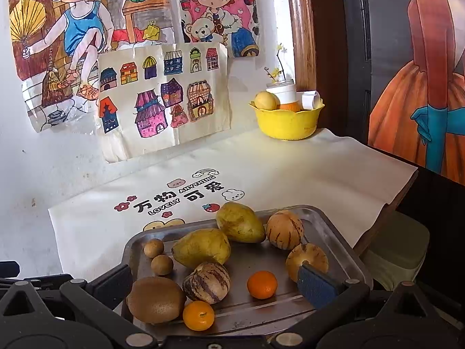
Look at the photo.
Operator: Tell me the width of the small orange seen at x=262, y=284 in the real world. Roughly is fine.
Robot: around 3 cm
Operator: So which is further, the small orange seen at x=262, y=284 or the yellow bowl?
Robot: the yellow bowl
